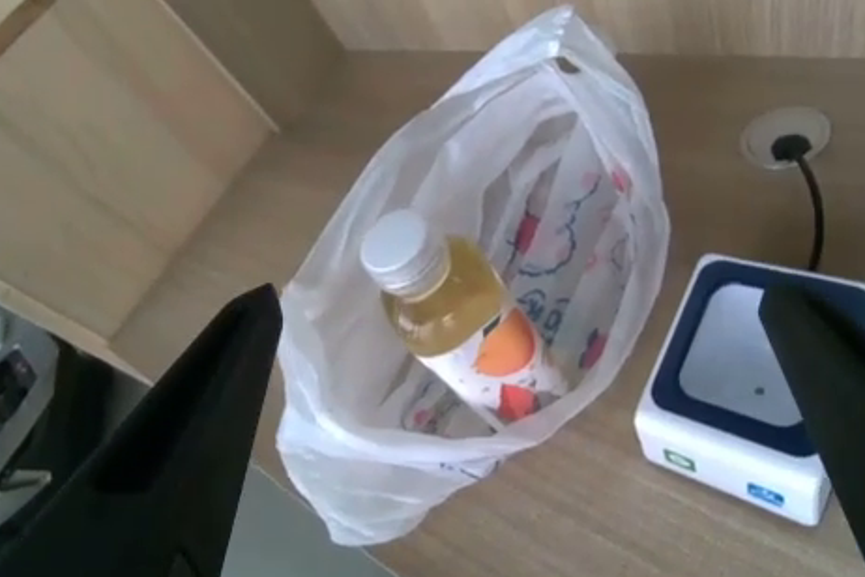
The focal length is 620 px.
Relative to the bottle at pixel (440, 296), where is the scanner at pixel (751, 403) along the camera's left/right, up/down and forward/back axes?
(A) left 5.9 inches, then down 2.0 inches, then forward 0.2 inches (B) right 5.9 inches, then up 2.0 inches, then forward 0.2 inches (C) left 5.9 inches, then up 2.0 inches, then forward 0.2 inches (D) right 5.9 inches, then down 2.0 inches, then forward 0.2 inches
D
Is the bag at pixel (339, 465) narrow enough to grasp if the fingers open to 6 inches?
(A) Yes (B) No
B
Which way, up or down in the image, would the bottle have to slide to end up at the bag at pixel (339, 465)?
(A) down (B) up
A
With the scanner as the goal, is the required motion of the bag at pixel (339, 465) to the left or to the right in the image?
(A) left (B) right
B
